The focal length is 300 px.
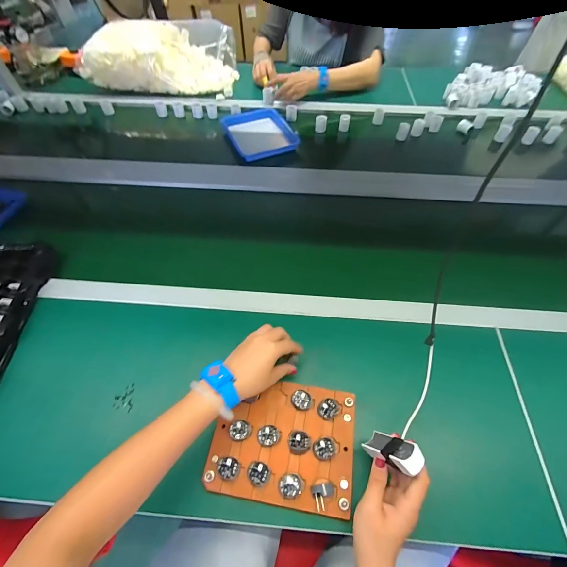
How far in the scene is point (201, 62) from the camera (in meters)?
1.02

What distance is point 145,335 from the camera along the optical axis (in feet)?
2.26

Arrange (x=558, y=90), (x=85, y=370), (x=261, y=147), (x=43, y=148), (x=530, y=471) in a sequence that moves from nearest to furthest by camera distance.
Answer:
(x=530, y=471) < (x=85, y=370) < (x=261, y=147) < (x=558, y=90) < (x=43, y=148)

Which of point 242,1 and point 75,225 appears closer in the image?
point 75,225

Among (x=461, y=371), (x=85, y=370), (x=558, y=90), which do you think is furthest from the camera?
(x=558, y=90)

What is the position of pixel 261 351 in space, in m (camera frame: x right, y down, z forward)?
(-0.029, 0.088, 0.393)

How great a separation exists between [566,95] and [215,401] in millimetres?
1360

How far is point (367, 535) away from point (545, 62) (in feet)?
5.39

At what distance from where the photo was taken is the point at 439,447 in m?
0.51

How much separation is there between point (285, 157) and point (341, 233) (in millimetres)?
281

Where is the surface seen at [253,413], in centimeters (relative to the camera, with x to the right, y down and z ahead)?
(-4.3, 18.6, 43.4)

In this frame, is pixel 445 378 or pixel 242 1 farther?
pixel 242 1

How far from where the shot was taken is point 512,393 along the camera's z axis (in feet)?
1.52

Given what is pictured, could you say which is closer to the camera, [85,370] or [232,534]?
[232,534]

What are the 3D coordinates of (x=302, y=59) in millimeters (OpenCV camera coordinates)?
(67, -784, 1062)

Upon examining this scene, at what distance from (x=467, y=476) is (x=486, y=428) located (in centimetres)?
8.0

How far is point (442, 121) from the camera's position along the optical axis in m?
0.86

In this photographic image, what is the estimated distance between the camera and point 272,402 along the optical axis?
17.53 inches

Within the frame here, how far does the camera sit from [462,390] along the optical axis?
1.695ft

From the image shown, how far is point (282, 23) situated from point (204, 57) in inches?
11.79

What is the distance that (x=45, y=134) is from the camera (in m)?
1.15

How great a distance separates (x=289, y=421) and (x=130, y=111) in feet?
3.60

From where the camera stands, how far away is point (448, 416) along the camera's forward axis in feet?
1.70
